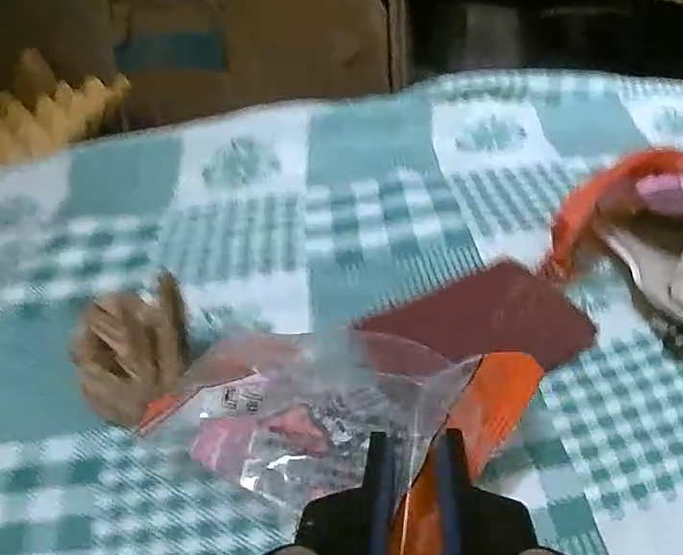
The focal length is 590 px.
> Who is nearer to the camera, the orange wrapper near [414, 539] or the maroon card near [481, 319]?
1) the maroon card
2) the orange wrapper
2)
> am i right that the point at [576, 114] is further from camera than the point at [193, 528]
1) Yes
2) No
1)
> Which of the point at [39, 175] and the point at [64, 410] is at the front, depth-wise?
1) the point at [64, 410]
2) the point at [39, 175]
1)
